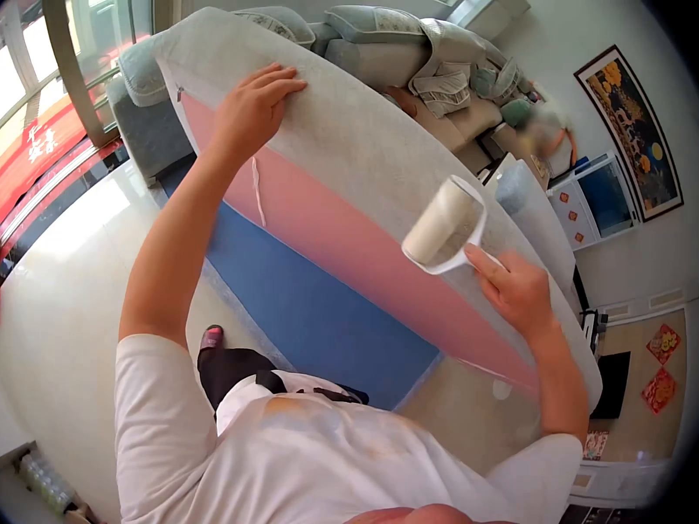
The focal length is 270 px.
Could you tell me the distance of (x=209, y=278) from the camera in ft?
3.286

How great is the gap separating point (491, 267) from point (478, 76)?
2404 millimetres

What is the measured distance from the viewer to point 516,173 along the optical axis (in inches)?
44.43

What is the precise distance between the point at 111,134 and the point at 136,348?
1655 mm

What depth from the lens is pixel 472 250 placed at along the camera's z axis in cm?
28.9

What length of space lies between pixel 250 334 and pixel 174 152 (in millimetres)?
822

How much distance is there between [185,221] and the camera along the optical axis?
223 millimetres

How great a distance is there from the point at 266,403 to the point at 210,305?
929 mm

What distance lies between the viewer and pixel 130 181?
149.1 cm

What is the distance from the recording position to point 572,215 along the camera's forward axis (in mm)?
2324

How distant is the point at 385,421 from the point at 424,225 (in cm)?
25.4

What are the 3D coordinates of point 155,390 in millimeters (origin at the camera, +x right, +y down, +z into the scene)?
(-166, 114, 167)

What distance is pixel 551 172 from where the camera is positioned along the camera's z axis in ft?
7.337

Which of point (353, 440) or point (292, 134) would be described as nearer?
point (353, 440)

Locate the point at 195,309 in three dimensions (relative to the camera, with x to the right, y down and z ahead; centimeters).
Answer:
(-71.7, 22.3, 109.5)

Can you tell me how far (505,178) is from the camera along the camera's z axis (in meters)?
1.177

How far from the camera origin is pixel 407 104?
1247 mm

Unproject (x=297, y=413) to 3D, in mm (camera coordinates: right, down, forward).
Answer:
(-58, 181, 278)

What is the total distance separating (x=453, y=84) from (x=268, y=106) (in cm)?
187.9
